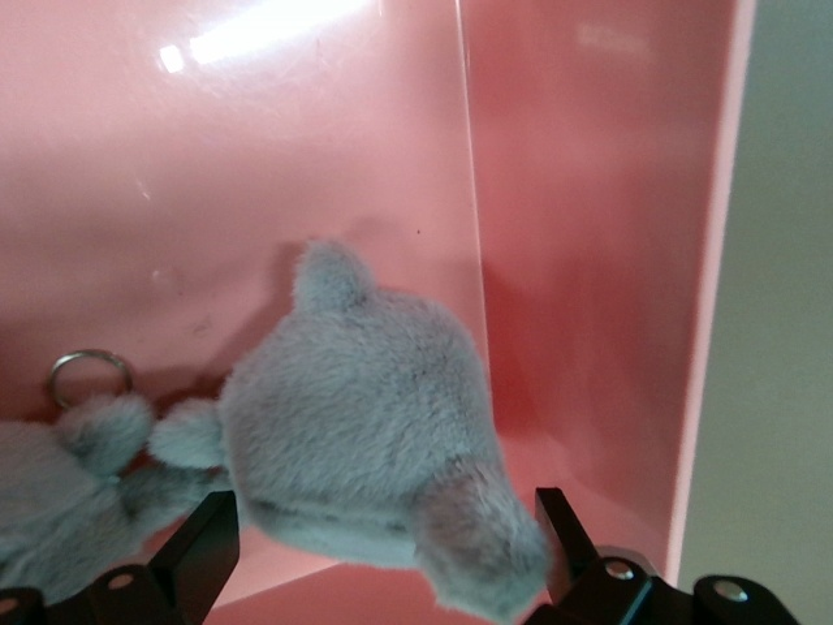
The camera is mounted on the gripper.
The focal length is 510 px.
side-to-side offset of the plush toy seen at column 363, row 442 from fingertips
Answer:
To line the gripper up with the plush toy seen at column 363, row 442, it needs to move 0.4 cm to the left.
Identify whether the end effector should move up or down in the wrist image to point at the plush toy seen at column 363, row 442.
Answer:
The gripper, to aim squarely at the plush toy seen at column 363, row 442, must move in the image up.
